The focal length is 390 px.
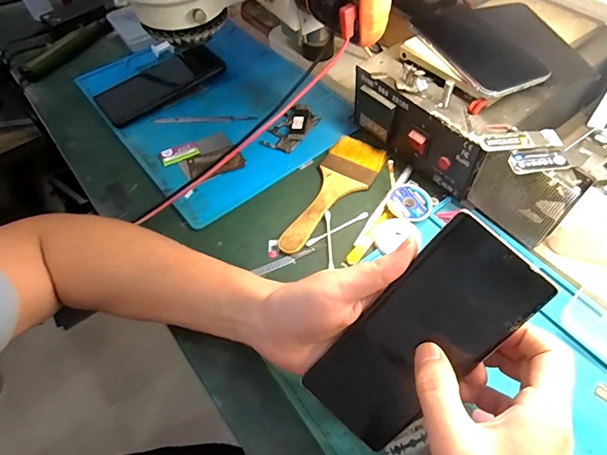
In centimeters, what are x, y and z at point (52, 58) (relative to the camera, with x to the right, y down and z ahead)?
(-36.1, -24.4, 58.5)

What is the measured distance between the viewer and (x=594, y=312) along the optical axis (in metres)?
0.310

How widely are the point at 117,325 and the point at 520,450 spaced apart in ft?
3.864

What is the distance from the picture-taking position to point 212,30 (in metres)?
0.399

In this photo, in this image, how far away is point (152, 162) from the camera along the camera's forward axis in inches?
18.54

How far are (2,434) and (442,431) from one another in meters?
1.233

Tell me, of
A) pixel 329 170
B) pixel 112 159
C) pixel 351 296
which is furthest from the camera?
pixel 112 159

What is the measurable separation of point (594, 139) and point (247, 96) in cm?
43.0

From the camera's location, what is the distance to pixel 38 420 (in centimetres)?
104.8

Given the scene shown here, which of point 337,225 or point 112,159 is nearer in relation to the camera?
point 337,225

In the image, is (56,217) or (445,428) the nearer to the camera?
(445,428)

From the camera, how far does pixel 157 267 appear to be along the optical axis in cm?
30.8

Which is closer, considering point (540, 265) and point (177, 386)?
point (540, 265)

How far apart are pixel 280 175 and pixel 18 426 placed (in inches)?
42.41

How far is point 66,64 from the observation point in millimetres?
590

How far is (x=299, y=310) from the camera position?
24.5 cm

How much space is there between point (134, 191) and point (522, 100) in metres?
0.413

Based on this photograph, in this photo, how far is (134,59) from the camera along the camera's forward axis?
603mm

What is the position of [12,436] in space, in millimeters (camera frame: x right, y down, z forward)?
(-726, 524, 1023)

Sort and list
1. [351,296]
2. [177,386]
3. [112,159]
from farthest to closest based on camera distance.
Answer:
[177,386]
[112,159]
[351,296]

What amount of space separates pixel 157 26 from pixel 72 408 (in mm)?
1071

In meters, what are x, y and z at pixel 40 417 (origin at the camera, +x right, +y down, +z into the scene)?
(-0.678, 0.493, 1.052)

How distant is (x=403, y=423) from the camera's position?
25.4cm
